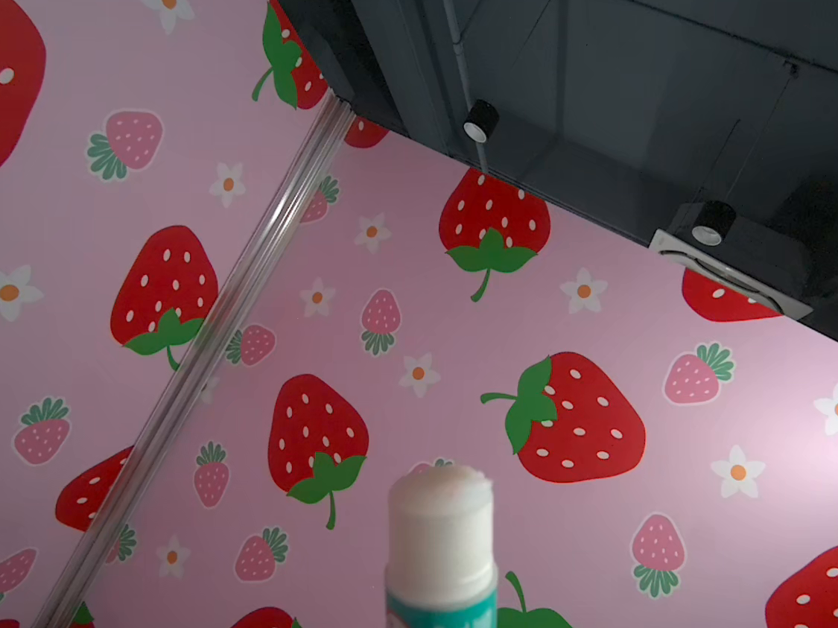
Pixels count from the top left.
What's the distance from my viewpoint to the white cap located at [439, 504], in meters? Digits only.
0.070

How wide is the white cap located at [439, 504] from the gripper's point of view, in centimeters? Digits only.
1.5

